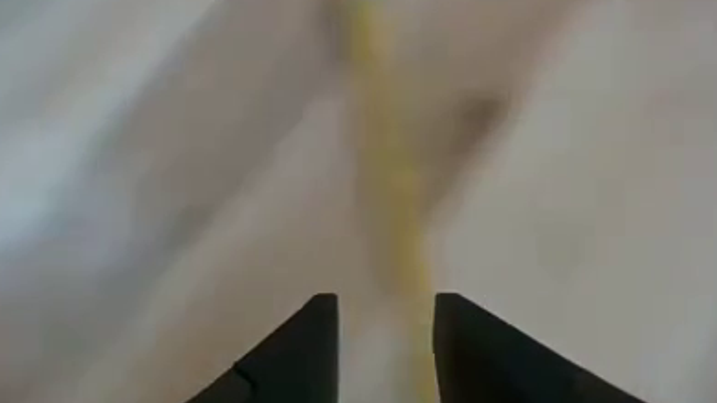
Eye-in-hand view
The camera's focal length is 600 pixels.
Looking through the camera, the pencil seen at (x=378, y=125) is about 16.2 centimetres away.
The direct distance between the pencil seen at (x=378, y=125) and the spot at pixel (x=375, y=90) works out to 1.0 centimetres.
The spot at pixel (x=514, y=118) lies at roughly 17.6 centimetres from the camera.
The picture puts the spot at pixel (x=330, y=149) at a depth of 15.6 centimetres.
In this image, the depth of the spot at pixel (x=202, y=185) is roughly 14.3 centimetres.
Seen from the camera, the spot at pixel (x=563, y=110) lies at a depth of 18.2 centimetres.
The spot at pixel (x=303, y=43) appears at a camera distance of 16.1 centimetres.
